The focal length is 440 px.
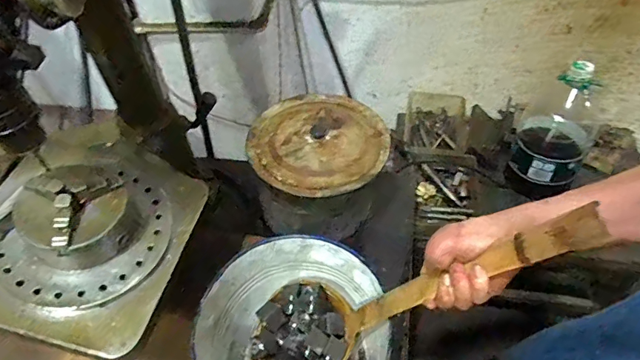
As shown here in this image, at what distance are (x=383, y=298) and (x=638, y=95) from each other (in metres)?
1.396

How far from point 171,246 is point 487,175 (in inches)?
36.76

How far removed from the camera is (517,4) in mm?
1262

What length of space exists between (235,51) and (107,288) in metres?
0.853

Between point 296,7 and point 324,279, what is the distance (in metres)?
0.951

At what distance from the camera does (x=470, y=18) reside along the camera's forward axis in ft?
4.348

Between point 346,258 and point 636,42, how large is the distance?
1.246m

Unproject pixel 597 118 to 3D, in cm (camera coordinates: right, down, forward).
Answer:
(97.0, -21.4, 154.3)

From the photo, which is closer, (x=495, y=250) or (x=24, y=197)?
(x=495, y=250)

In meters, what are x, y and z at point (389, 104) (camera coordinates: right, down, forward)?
(0.246, -0.267, 1.564)

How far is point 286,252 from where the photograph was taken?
2.070 feet

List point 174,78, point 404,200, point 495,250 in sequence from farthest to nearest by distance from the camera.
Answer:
point 174,78 → point 404,200 → point 495,250

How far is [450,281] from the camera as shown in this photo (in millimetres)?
422

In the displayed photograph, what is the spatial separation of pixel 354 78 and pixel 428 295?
115.2cm

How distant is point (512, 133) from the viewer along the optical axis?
130.8 centimetres

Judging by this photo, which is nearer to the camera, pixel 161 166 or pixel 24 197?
pixel 24 197

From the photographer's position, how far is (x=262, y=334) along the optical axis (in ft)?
2.010

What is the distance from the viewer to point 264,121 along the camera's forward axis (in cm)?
86.4

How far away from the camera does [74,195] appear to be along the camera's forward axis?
0.517m

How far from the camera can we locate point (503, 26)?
1.325m

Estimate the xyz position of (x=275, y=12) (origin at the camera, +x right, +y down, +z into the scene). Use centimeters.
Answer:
(-13.2, -50.3, 132.2)

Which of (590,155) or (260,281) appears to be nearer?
(260,281)

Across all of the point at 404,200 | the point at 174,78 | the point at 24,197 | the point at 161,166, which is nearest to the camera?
the point at 24,197
